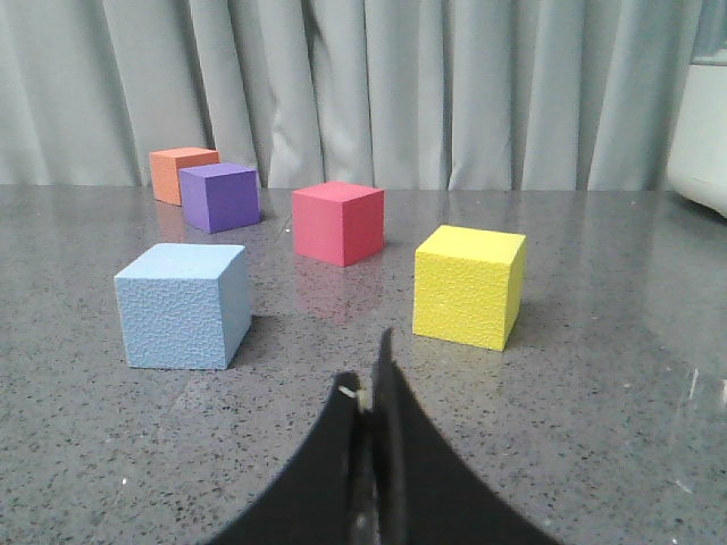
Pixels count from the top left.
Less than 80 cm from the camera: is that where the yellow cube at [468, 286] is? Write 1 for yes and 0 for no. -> 1
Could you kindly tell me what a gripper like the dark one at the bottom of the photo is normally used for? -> It is normally used for grasping, holding and moving objects.
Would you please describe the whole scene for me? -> Several cubes in different colours are spread out on a dark, speckled surface. Behind them is a pale, pleated backdrop, and part of a rounded white object shows at the right edge. The dark tips of a gripper reach in from the bottom of the view.
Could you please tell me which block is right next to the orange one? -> The purple block is right next to the orange one.
